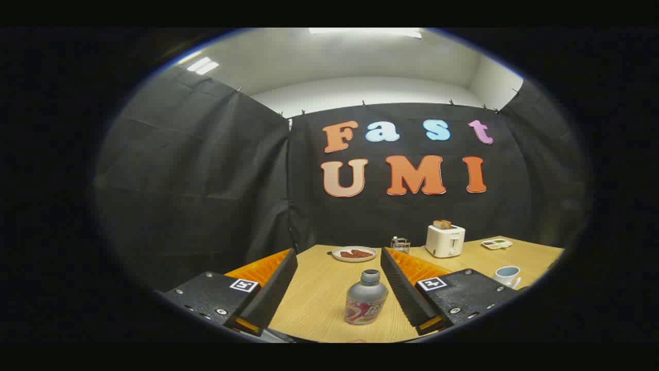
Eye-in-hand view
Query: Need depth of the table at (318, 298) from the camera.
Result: roughly 34.5 cm
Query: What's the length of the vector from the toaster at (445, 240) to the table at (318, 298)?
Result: roughly 50.1 cm
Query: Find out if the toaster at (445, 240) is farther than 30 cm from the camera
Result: yes
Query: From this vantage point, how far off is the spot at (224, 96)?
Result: roughly 72.7 cm
